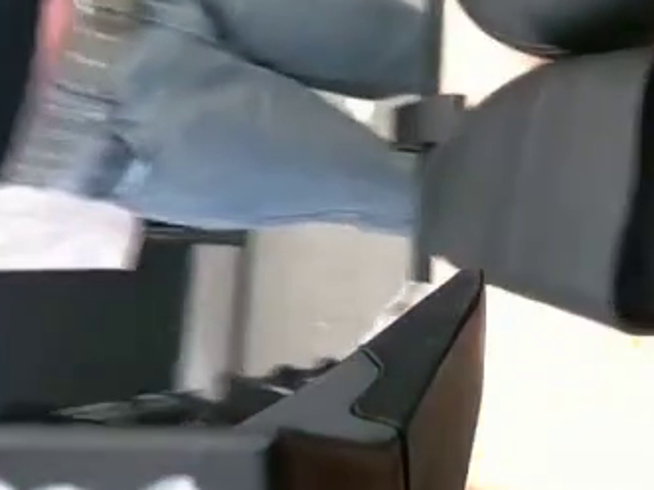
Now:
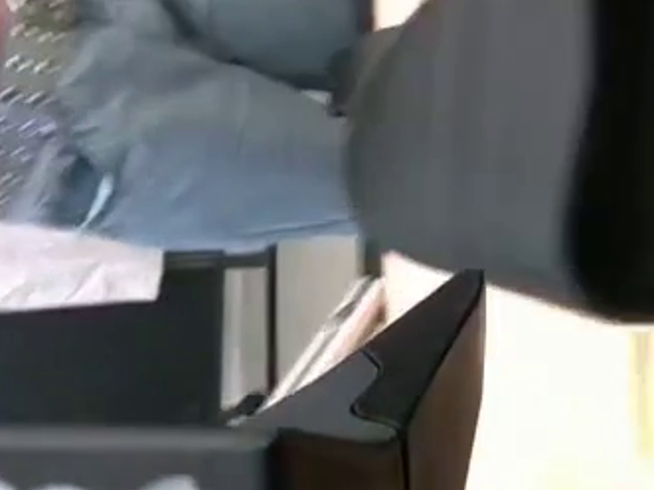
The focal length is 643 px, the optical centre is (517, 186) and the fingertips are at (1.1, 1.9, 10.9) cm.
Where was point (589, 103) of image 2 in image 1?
[634, 193]
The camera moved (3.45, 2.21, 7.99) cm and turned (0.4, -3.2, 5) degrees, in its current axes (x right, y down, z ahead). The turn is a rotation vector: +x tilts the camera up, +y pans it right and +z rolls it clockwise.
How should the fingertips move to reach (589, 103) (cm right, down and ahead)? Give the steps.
Match in image 1: (634, 193)
Lens distortion: small
With the camera's turn undone = (634, 193) rotated by (-0.4, 3.2, -5) degrees = (672, 186)
Shift in x = 672 - 589 = 83 px
Pixels from centre = 672 - 517 = 155 px
Depth = (focal length * move right - pixels from centre * move ahead) / shift = (643 * 3.45 - 155 * 7.99) / 83 = (2218.35 - 1238.45) / 83 = 979.9 / 83 = 11.8 cm
Right of the camera = (x - centre x) * depth / focal length = (589 - 517) * 11.8 / 643 = 1.3 cm
Down from the camera = (y - centre y) * depth / focal length = (103 - 186) * 11.8 / 643 = -1.5 cm
From the fingertips = (right, down, depth) - fingertips = (1.3, -1.5, 11.8) - (1.1, 1.9, 10.9) = (0.2, -3.4, 0.9) cm
Between the fingers? no
